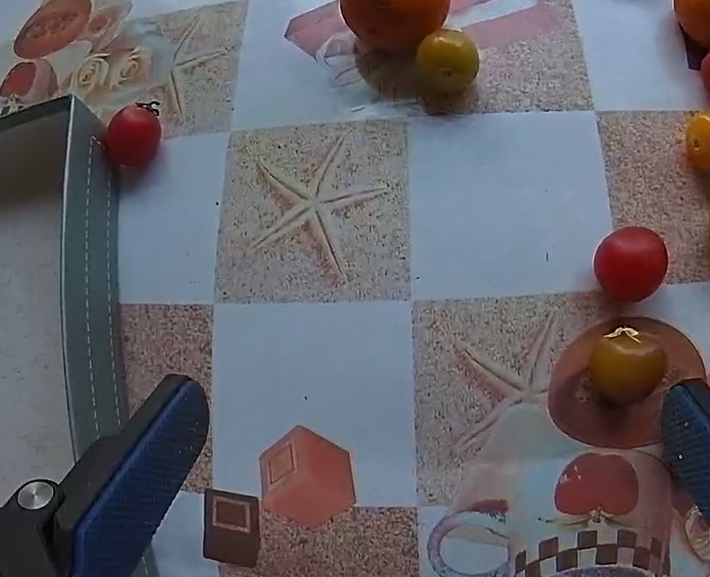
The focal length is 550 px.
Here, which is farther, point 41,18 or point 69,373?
point 41,18

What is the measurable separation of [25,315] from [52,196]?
1.92 inches

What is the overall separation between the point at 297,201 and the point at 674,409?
0.13 m

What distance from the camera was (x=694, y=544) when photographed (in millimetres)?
136

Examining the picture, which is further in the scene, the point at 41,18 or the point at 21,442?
the point at 41,18

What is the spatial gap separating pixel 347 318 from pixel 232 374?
42 mm

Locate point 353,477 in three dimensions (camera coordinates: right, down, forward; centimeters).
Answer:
(-0.2, 5.8, 16.1)

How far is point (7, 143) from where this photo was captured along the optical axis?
0.19 meters

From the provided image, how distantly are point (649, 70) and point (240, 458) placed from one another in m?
0.20

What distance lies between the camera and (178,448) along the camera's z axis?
104 mm

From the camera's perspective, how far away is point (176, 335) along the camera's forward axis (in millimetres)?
180

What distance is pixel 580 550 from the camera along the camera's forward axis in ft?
0.47

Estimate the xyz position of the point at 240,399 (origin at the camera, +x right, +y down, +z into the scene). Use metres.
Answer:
(-0.038, 0.036, 0.172)

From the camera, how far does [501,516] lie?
15.1 centimetres

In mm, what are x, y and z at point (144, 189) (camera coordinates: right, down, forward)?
(-80, -35, 194)

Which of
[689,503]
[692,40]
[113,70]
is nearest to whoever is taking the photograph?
[689,503]

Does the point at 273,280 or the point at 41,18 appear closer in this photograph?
the point at 273,280

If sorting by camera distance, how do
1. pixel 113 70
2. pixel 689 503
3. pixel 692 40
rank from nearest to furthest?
pixel 689 503 → pixel 692 40 → pixel 113 70

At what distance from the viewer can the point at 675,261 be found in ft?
0.51

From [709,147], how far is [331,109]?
0.431 ft

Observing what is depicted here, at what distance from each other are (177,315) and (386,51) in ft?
0.40

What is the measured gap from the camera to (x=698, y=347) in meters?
0.15

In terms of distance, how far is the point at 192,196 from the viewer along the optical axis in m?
0.19
